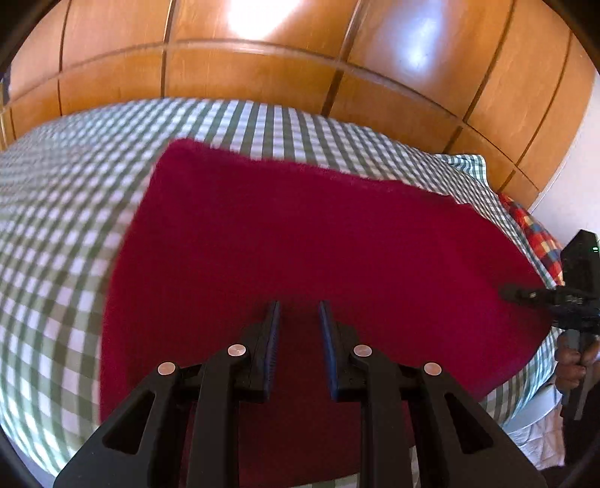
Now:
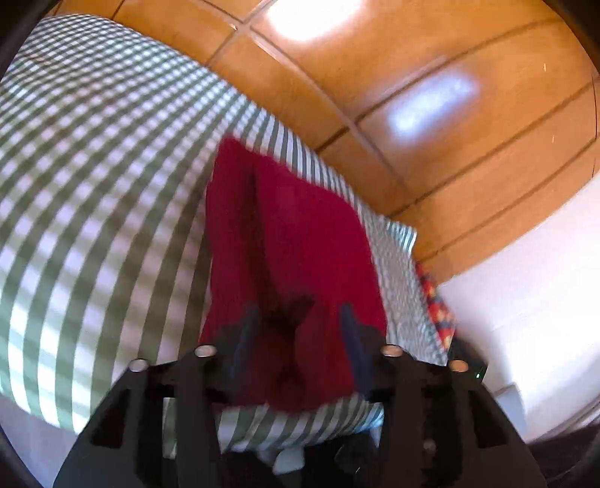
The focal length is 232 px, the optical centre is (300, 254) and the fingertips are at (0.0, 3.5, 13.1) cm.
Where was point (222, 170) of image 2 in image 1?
[164, 184]
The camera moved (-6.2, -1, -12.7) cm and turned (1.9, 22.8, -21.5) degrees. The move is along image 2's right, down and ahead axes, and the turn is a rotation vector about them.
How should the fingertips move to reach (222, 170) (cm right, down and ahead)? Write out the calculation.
In image 1: (164, 184)
Lens distortion: too large to triangulate
Estimated depth ~ 23.2 cm
Right of the camera ~ -8.6 cm
Down from the camera ~ -9.2 cm
From the fingertips = (right, down, depth) - fingertips = (-8.6, -9.2, 23.2) - (0.0, 3.5, 13.1) = (-8.6, -12.7, 10.1) cm
Between the fingers? no
